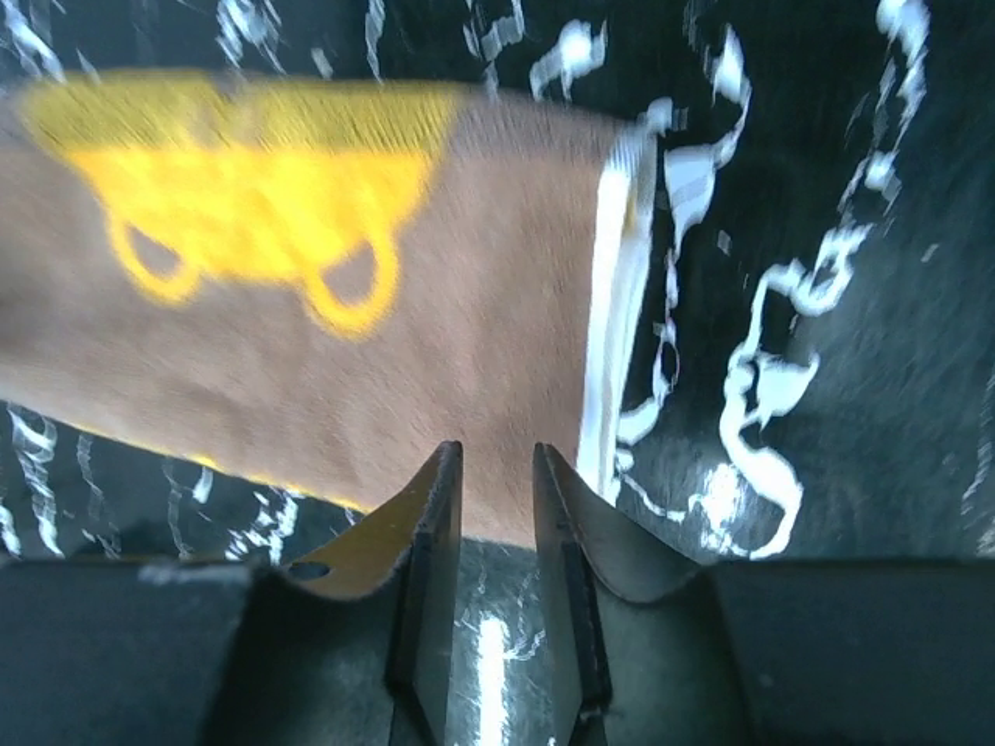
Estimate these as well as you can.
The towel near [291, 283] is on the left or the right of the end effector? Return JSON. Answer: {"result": "left"}
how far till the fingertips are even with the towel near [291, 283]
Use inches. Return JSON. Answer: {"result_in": 2.7}
